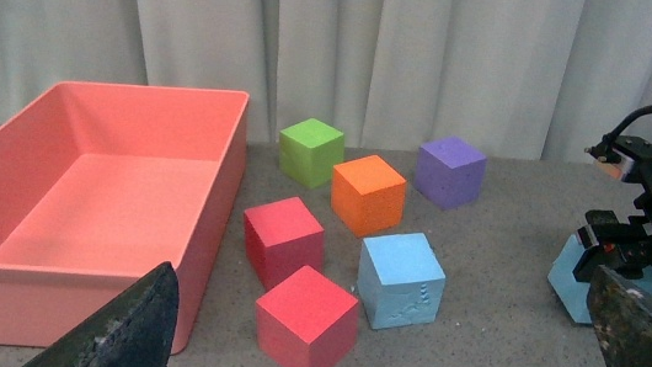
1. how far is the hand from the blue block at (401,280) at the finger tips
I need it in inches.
12.7 inches
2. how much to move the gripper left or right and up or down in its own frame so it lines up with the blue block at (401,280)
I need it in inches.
1.9 inches right, 8.0 inches down
